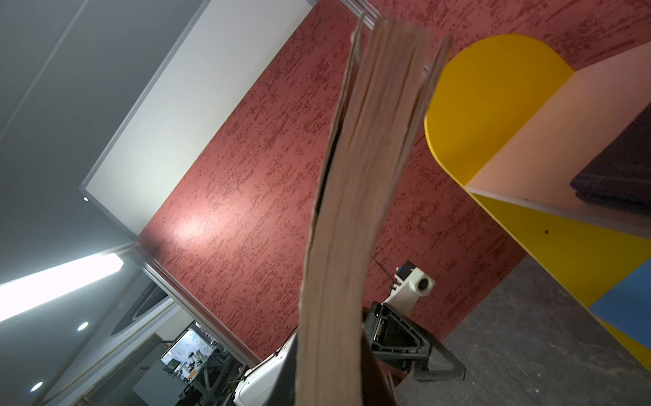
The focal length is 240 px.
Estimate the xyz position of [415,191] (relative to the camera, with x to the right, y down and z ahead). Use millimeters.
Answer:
(282, -33, 744)

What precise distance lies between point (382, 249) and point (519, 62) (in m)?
0.56

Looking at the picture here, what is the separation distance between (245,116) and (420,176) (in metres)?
0.57

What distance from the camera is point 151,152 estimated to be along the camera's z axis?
2.552 feet

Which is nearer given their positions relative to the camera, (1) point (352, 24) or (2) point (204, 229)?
(1) point (352, 24)

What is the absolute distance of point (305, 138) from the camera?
74.0 cm

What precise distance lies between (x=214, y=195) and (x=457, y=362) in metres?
0.74

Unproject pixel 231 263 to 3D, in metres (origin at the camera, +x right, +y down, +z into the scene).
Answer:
(-0.315, 0.189, 0.800)

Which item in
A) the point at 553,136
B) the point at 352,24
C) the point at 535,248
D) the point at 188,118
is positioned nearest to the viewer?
the point at 553,136

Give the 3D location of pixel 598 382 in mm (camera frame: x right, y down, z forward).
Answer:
(472, 290, 414)

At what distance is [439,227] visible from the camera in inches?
29.66

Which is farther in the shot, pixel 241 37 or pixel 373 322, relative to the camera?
pixel 241 37

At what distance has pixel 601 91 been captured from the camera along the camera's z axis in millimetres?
247

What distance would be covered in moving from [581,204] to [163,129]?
3.137 ft

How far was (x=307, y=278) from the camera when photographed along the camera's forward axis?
65 mm

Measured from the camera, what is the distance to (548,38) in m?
0.39

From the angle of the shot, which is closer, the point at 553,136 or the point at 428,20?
the point at 553,136

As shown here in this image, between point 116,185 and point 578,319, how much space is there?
1.30m

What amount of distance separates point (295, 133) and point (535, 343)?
775 millimetres

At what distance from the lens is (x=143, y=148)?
2.552 ft

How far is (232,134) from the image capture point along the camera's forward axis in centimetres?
74.8

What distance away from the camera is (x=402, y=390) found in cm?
73.1

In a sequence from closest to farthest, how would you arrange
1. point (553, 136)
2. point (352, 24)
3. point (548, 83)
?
point (553, 136) → point (548, 83) → point (352, 24)
